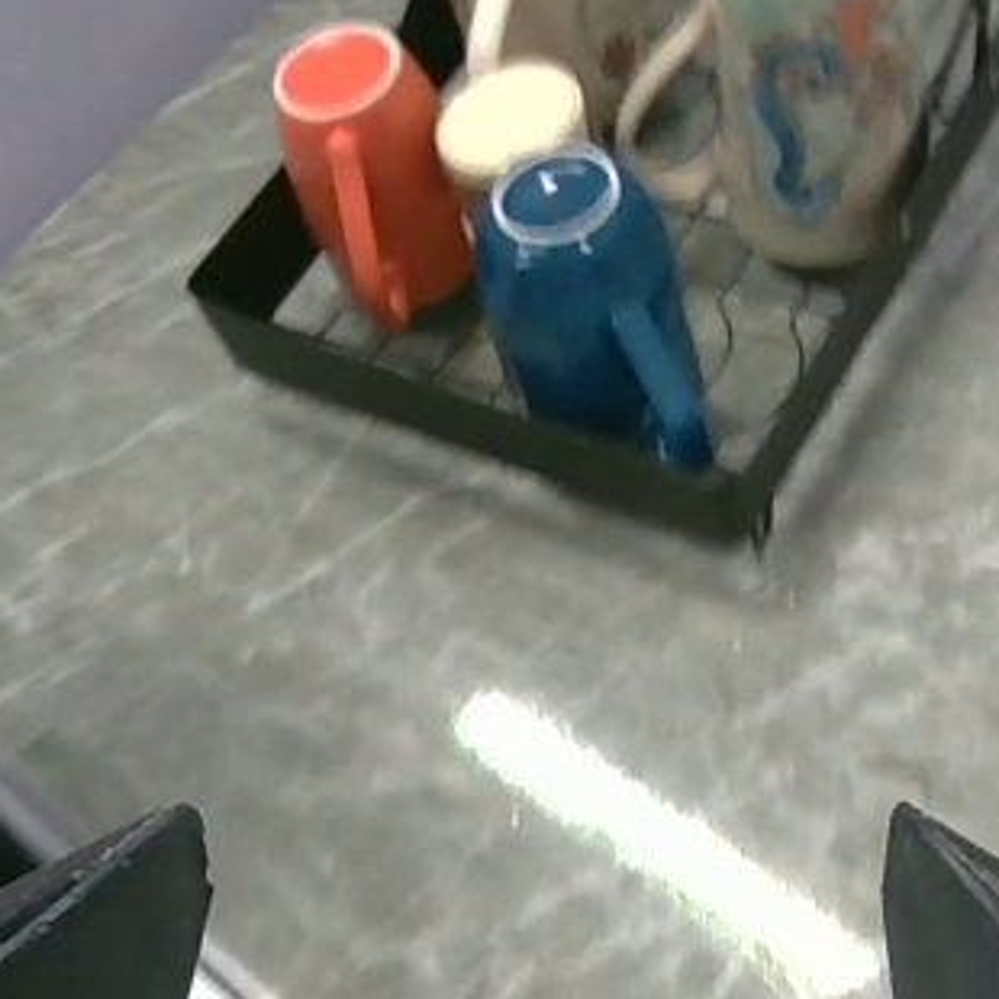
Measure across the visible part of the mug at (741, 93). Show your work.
Real size ≈ 11.9 cm
Edge pixels: (630, 93), (920, 93)
Size in pixels = 920 - 630 = 290 px
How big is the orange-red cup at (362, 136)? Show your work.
Real size ≈ 12.8 cm
Edge pixels: (338, 23), (403, 322)
Size in pixels = √((403 - 338)² + (322 - 23)²) = 306 px
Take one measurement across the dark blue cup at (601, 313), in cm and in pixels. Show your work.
Real size ≈ 7.4 cm
Edge pixels: (494, 338), (682, 295)
Size in pixels = √((682 - 494)² + (338 - 295)²) = 193 px
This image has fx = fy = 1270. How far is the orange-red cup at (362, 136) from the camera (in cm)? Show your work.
Depth = focal length × real size / size in pixels = 1270 × 12.8 / 306 = 53.1 cm
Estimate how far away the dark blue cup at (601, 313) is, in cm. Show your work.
Depth = focal length × real size / size in pixels = 1270 × 7.4 / 193 = 48.7 cm
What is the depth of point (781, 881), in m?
0.474
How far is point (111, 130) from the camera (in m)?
0.755
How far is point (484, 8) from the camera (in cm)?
53.9
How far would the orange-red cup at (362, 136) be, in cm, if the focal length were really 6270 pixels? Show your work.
Depth = focal length × real size / size in pixels = 6270 × 12.8 / 306 = 262.3 cm
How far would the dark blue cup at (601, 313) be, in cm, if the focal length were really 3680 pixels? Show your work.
Depth = focal length × real size / size in pixels = 3680 × 7.4 / 193 = 141.1 cm
